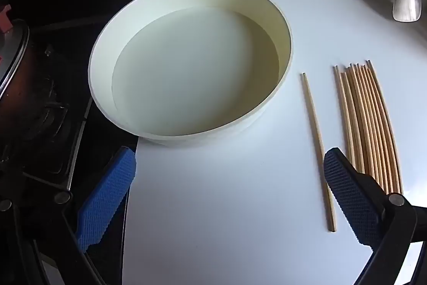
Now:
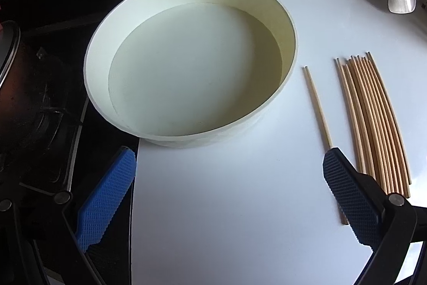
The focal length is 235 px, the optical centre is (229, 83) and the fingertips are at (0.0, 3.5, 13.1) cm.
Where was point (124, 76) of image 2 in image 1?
[126, 77]
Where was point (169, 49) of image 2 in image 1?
[171, 50]
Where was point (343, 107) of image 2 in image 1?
[338, 113]
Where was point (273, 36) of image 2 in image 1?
[272, 41]
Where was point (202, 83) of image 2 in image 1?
[200, 83]
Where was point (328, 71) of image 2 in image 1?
[326, 78]
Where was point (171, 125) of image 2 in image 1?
[169, 125]
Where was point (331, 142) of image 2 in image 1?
[322, 146]
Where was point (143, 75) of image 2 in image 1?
[144, 75]
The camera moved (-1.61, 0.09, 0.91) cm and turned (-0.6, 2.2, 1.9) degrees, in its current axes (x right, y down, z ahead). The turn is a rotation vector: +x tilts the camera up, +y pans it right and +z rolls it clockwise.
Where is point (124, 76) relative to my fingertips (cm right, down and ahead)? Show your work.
Same point in image 1: (126, 77)
Lens distortion: small
With the camera's turn undone = (126, 77) rotated by (0.6, -2.2, -1.9) degrees = (115, 78)
Shift in x = 115 − 124 = -9 px, too small to triangulate
Depth ≈ 31.7 cm
Right of the camera ≈ -15.3 cm
Down from the camera ≈ -0.9 cm
Offset = (right, down, depth) − fingertips = (-15.3, -0.9, 31.7) − (0.0, 3.5, 13.1) = (-15.3, -4.4, 18.6) cm
Would the fingertips close on that exact spot? no
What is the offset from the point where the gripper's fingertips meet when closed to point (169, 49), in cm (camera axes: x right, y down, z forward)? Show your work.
Same point in image 1: (171, 50)
Lens distortion: small
With the camera's turn undone = (171, 50) rotated by (0.6, -2.2, -1.9) degrees = (160, 49)
Shift in x = 160 − 169 = -9 px, too small to triangulate
Depth ≈ 33.6 cm
Right of the camera ≈ -8.8 cm
Down from the camera ≈ -4.9 cm
Offset = (right, down, depth) − fingertips = (-8.8, -4.9, 33.6) − (0.0, 3.5, 13.1) = (-8.8, -8.4, 20.5) cm
Would the fingertips close on that exact spot? no
